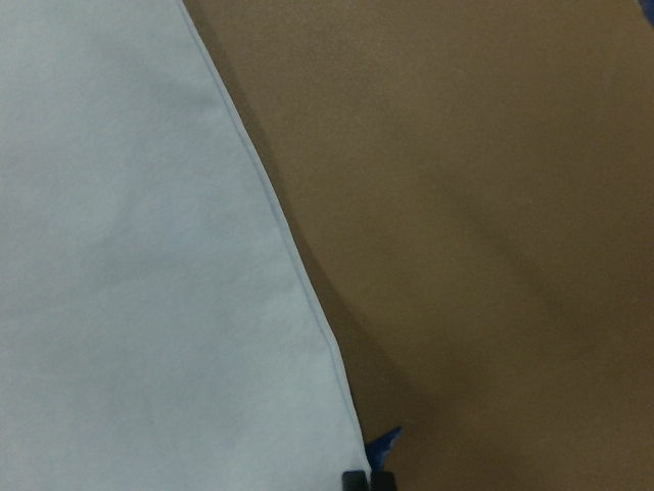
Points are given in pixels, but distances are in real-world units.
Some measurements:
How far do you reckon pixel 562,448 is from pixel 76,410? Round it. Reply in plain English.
The distance from pixel 562,448 to pixel 76,410 is 19 cm.
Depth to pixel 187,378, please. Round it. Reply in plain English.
Measured from the camera, pixel 187,378 is 19 cm away.
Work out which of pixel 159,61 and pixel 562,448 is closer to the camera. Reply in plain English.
The nearer to the camera, of pixel 159,61 and pixel 562,448, is pixel 562,448.
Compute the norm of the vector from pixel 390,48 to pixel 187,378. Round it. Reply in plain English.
Straight-line distance, pixel 390,48 to pixel 187,378: 16 cm.
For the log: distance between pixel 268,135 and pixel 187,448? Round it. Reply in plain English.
A string stretched from pixel 268,135 to pixel 187,448 would measure 13 cm.
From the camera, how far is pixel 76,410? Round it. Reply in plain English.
The range from the camera to pixel 76,410 is 20 cm.
